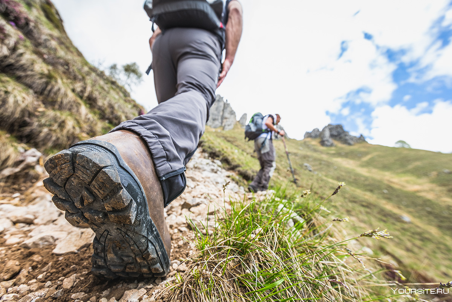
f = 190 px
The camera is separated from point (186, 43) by 142.8 centimetres.
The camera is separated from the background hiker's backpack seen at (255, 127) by 391.1 centimetres.
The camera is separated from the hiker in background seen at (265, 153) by 366.1 centimetres.
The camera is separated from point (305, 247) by 133.6 centimetres.
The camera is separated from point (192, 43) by 142.6 centimetres.
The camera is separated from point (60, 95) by 278.5 centimetres.
